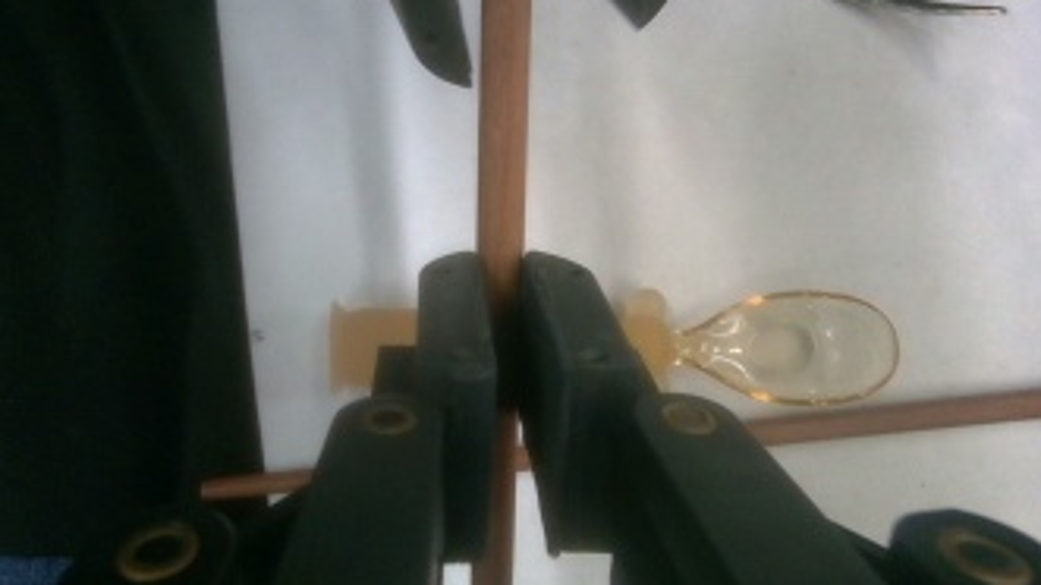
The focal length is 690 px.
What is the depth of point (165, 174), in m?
0.183
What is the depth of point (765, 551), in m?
0.050
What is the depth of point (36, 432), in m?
0.173
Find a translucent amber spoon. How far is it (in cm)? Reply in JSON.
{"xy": [800, 347], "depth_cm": 17.1}
